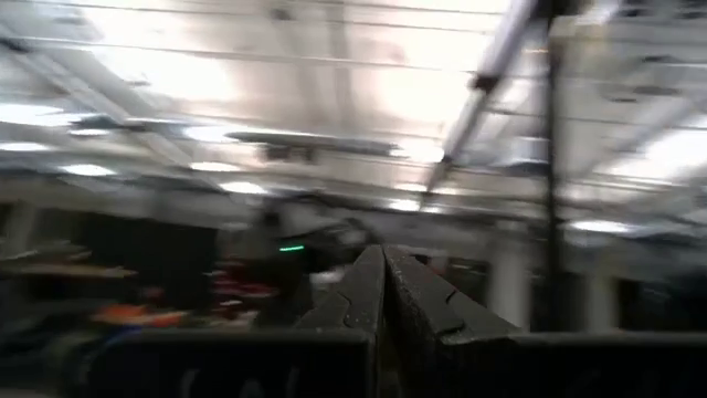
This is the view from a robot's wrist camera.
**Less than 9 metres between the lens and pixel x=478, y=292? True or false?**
true

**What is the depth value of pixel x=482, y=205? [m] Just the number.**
4.72

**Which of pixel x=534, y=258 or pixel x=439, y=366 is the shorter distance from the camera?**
pixel x=439, y=366

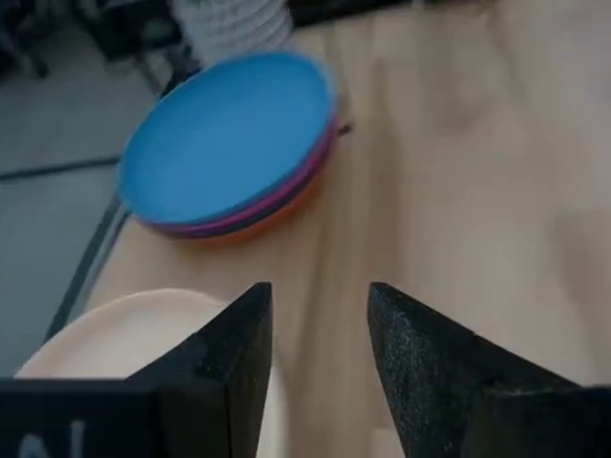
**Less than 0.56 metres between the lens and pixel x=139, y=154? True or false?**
true

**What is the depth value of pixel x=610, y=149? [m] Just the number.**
0.34

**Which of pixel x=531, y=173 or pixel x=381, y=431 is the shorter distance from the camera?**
pixel x=381, y=431

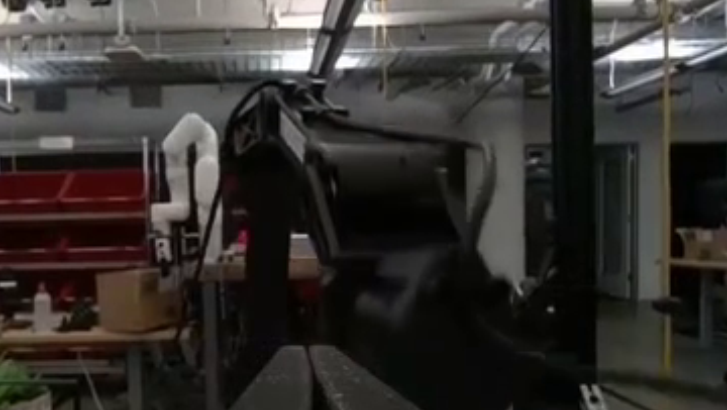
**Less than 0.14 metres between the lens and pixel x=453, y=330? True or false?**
false

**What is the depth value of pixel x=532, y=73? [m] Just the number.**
5.09

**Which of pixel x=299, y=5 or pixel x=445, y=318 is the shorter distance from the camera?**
pixel x=445, y=318

